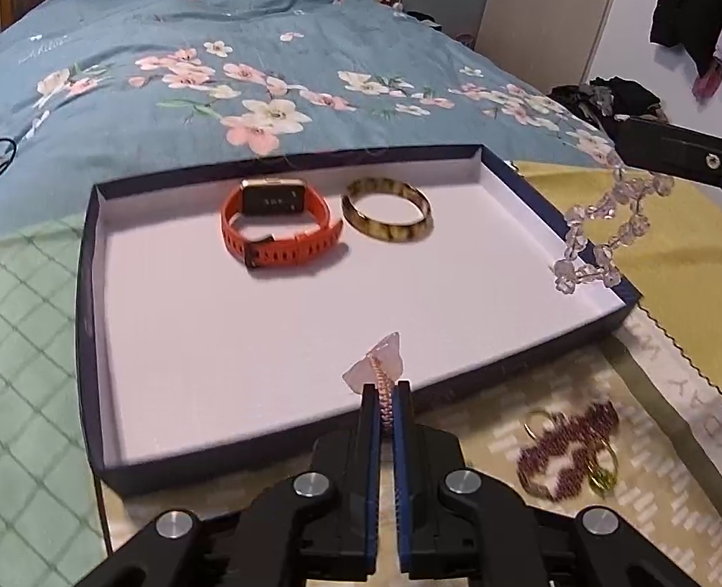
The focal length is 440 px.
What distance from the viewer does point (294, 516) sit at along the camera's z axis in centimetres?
7.1

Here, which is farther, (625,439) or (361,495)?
(625,439)

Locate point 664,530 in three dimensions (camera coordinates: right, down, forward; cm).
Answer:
(14.8, 12.0, 15.8)

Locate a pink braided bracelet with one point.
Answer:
(383, 377)

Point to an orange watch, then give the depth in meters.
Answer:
(277, 221), 0.279 meters

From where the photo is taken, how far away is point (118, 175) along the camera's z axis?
0.396m

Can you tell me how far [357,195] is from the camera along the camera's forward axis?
0.312 m

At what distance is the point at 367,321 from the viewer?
23.2 cm

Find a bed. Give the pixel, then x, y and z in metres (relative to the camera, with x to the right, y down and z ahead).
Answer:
(161,57), at (-0.343, -0.394, 0.620)

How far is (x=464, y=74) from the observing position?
0.954 metres

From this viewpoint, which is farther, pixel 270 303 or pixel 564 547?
pixel 270 303

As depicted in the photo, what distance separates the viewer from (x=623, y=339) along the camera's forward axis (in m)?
0.251

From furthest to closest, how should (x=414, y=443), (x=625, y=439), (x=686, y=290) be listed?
(x=686, y=290)
(x=625, y=439)
(x=414, y=443)

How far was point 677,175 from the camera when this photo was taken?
128mm

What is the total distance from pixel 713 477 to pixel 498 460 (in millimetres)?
144

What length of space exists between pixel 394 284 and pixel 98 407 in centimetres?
17.0

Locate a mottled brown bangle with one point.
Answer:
[387,208]

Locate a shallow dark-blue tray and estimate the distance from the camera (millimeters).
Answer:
[474,263], 280 millimeters

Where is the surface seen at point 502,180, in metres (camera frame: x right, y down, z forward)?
(0.112, -0.090, 0.333)

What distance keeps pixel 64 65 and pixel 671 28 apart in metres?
1.891

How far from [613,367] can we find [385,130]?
44.7 cm

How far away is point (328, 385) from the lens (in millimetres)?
201
